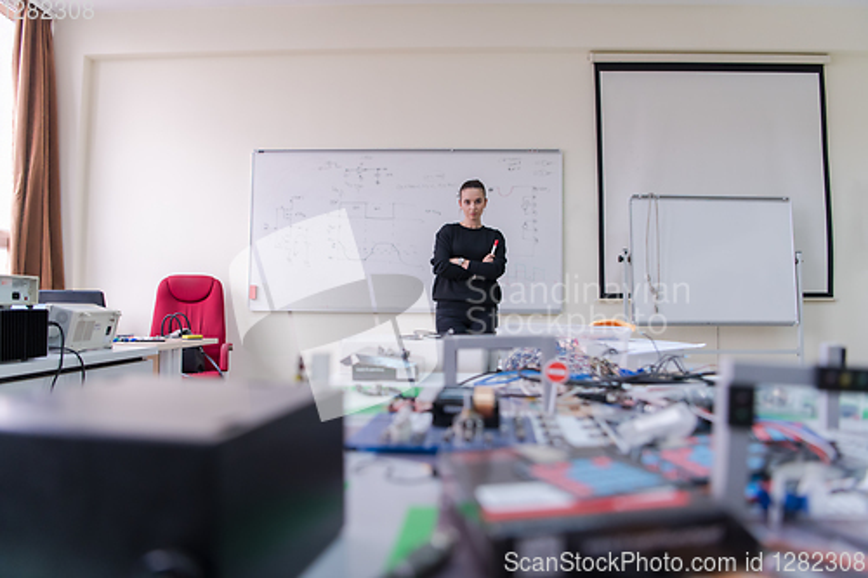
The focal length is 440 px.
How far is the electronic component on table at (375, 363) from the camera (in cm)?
122.6
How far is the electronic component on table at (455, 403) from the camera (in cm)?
80.8
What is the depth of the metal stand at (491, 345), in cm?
99.1
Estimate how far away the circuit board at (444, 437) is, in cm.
72.5
